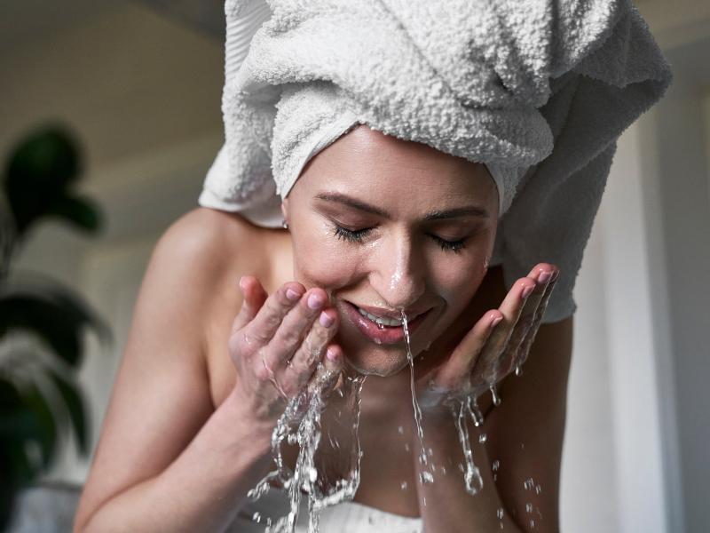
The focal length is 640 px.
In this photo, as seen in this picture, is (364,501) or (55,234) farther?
(55,234)

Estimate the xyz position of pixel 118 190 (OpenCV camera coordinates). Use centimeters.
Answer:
(-84, -27, 229)

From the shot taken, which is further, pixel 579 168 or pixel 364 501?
pixel 364 501

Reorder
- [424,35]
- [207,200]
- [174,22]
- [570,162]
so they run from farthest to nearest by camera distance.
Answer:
[174,22] > [207,200] > [570,162] > [424,35]

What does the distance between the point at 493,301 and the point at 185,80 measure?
69.4 inches

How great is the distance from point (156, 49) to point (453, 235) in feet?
6.50

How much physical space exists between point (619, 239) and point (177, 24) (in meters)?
1.90

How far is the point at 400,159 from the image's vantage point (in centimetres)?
55

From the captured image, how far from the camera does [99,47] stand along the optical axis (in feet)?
7.89

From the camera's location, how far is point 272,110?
70 centimetres

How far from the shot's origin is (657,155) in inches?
25.7

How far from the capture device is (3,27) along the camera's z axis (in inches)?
97.5

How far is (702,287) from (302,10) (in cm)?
48

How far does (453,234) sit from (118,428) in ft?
1.57

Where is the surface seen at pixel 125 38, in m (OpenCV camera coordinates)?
(-0.84, -0.83, 2.34)

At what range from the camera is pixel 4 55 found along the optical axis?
265 centimetres

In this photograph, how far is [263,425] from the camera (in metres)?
0.70

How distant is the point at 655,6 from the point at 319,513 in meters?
0.70

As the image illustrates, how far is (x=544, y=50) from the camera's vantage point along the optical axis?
529 millimetres

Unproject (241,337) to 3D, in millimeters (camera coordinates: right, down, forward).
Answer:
(-114, 71, 647)

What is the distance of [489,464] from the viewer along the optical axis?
2.70ft

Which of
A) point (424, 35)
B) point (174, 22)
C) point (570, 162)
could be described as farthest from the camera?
point (174, 22)
